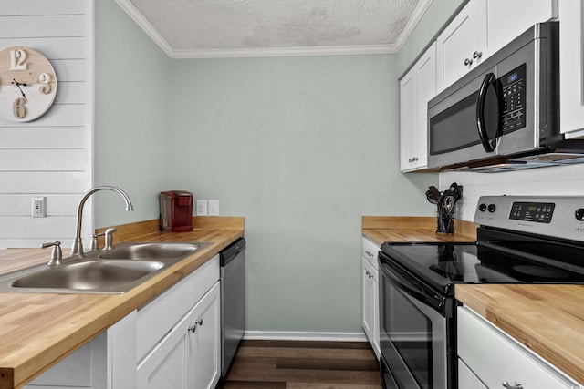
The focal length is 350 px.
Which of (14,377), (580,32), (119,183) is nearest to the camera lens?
(14,377)

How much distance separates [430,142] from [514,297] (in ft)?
3.98

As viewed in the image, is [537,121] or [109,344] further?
[537,121]

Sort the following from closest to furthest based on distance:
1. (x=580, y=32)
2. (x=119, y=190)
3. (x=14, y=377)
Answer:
(x=14, y=377) < (x=580, y=32) < (x=119, y=190)

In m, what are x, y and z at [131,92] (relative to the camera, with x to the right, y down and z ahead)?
(-1.03, -0.65, 2.25)

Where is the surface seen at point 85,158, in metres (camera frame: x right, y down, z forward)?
(-1.06, -0.18, 1.81)

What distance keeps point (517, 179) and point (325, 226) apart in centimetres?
140

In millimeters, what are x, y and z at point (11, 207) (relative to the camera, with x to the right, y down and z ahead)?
(-1453, 66, 1822)

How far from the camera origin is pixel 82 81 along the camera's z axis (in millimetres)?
1800

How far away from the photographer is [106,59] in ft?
6.41

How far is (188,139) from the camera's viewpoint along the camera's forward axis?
2910 millimetres

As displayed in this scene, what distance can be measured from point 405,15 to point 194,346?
2347mm

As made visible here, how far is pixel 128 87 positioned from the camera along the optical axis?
7.24ft

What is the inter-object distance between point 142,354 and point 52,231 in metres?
1.08

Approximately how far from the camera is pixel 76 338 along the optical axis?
76 cm

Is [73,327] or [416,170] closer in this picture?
[73,327]

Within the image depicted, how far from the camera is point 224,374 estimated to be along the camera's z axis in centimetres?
214

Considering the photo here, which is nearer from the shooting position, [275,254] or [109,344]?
[109,344]

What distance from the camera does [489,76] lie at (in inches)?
50.9

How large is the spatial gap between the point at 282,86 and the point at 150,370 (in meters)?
2.28

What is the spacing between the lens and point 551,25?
1.07 meters

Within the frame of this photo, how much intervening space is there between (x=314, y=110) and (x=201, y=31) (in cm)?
102

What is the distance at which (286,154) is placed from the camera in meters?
2.86
